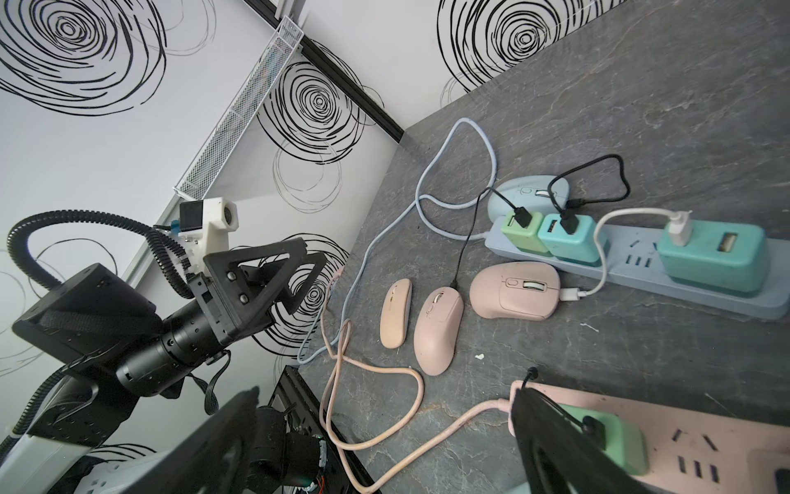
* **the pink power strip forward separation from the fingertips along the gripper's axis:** 3.2 cm
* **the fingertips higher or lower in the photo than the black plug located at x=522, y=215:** lower
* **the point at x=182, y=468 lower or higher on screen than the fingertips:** lower
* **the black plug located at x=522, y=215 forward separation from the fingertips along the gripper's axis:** 18.4 cm
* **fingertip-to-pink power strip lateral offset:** 18.5 cm right
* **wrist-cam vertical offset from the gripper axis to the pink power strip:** 8.3 cm down
